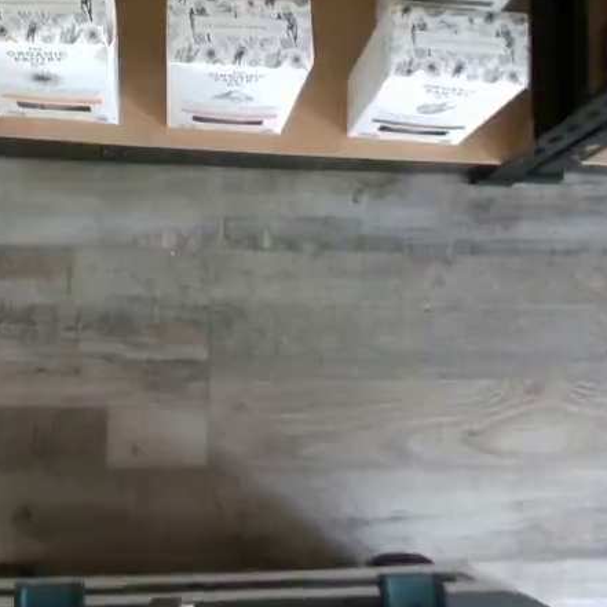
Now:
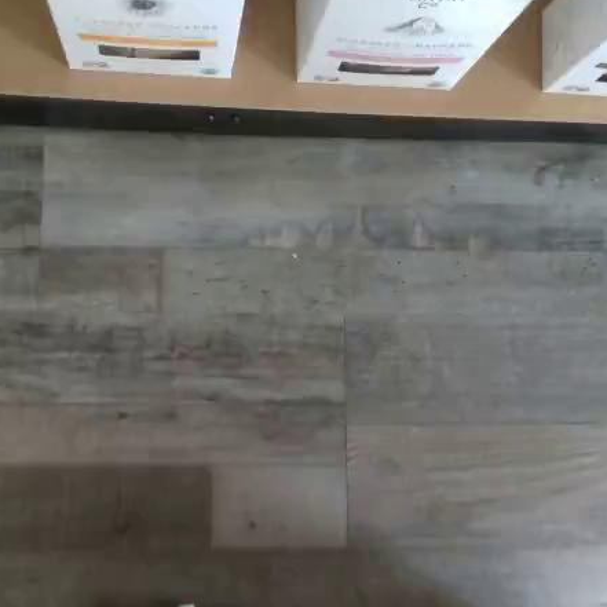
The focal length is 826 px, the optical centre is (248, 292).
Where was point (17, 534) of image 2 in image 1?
out of view
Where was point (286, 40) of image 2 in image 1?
[160, 95]
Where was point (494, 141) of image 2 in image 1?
[324, 169]
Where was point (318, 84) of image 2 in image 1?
[183, 129]
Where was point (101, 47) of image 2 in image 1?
[18, 102]
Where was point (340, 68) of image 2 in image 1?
[193, 119]
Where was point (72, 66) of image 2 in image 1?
[0, 114]
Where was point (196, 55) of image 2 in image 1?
[88, 109]
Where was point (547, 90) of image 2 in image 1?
[349, 134]
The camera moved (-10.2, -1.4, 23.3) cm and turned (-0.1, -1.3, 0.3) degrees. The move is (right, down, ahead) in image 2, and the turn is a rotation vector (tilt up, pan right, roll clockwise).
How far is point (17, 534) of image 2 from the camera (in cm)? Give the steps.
Same point in image 1: out of view, so can't triangulate
Estimated depth: about 63.6 cm
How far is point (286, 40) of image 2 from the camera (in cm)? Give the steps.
Same point in image 1: (160, 95)
Lens distortion: small
Corrected for the turn = (160, 95) rotated by (0.1, 1.3, -0.3) degrees = (178, 94)
Disparity in x = 178 - 286 = -108 px
Pixels from centre = 178 - 248 = -70 px
Depth = (focal length * move right - pixels from centre * move ahead) / disparity = (826 * (-10.2) - (-70) * 23.3) / (-108) = (-8425.2 - (-1631)) / (-108) = -6794.2 / (-108) = 62.9 cm
